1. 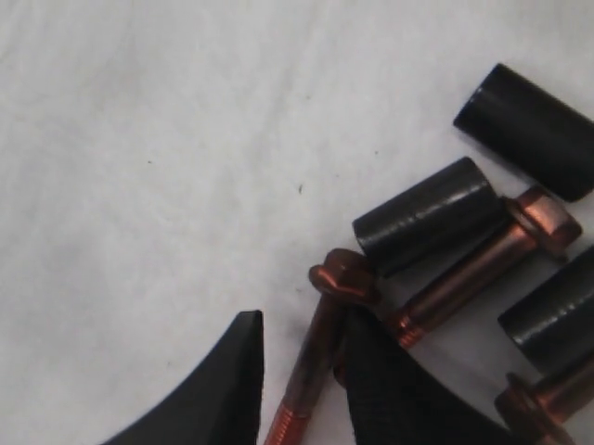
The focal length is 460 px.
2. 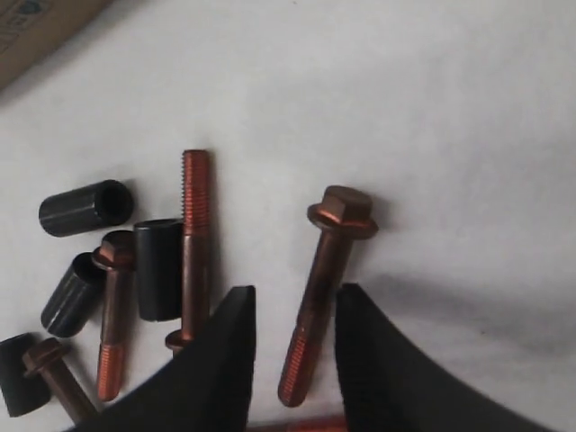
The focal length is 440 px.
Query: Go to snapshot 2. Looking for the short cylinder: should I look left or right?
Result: left
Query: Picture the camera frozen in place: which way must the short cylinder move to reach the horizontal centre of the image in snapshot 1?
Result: left
